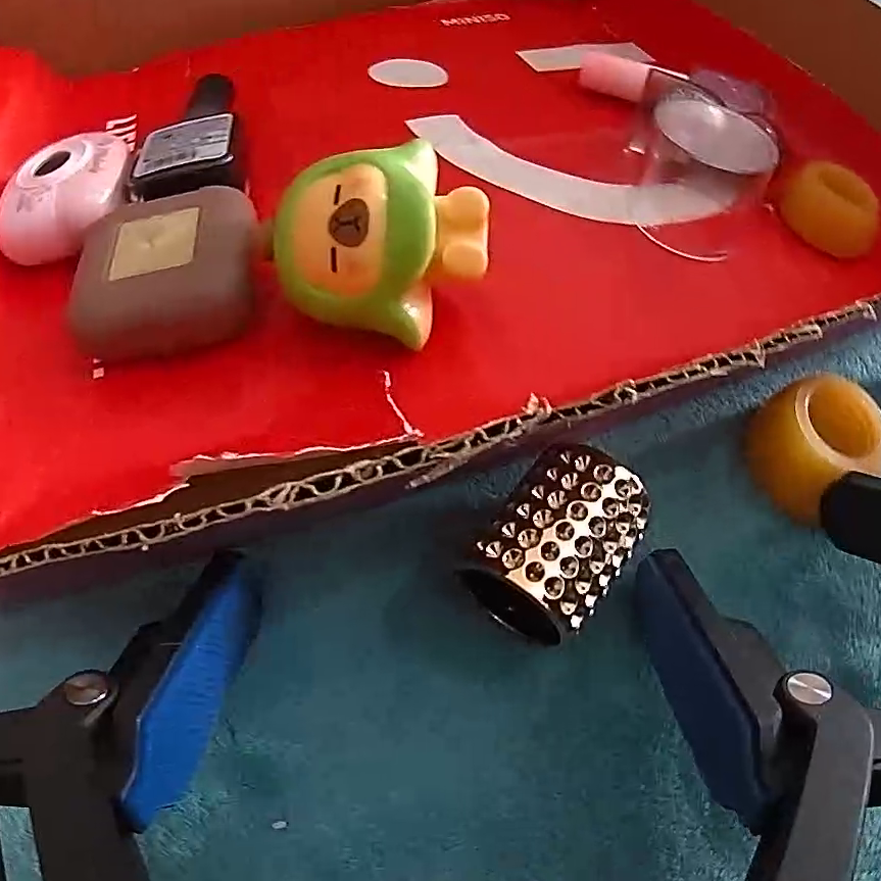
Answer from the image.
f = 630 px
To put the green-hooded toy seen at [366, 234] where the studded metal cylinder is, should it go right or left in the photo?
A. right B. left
A
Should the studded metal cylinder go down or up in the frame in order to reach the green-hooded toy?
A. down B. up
B
